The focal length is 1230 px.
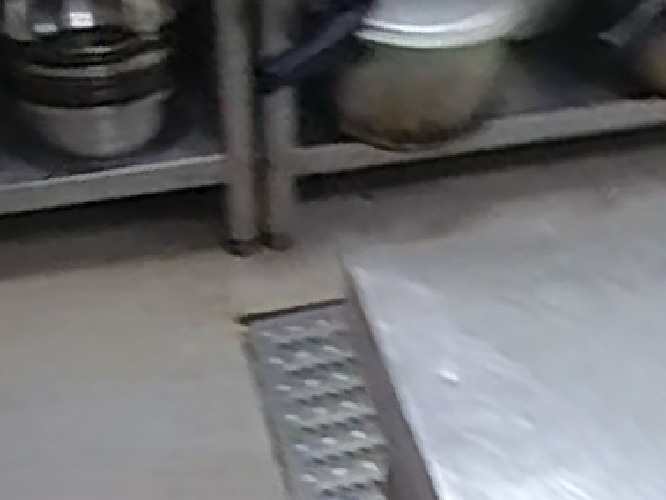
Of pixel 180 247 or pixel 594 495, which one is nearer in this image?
pixel 594 495

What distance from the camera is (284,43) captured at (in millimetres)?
1464

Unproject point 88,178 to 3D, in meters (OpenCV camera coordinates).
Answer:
(-0.321, -0.093, 1.656)

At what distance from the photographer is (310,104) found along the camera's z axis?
161.4cm

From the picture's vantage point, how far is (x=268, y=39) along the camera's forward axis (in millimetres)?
1473

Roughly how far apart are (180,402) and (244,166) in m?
0.332

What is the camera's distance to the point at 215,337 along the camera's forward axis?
66.37 inches

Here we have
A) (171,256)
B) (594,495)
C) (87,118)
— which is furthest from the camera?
(171,256)

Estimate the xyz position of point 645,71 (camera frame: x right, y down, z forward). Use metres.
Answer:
(0.443, -0.254, 1.730)

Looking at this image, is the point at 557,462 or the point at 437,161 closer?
the point at 557,462

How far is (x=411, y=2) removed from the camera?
1564 mm

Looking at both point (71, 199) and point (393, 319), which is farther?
point (71, 199)

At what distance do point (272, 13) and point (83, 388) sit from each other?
1.848ft

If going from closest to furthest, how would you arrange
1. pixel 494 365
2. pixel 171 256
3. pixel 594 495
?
pixel 594 495
pixel 494 365
pixel 171 256

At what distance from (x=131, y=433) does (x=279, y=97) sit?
479mm

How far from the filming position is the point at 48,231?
5.563 feet

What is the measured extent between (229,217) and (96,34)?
326 mm

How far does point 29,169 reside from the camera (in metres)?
1.625

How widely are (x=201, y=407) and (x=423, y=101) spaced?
50.5 cm

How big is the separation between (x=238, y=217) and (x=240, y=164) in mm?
115

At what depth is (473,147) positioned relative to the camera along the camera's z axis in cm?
177.5

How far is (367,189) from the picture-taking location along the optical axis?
1.828 meters

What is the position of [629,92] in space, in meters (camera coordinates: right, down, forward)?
(0.430, -0.229, 1.768)
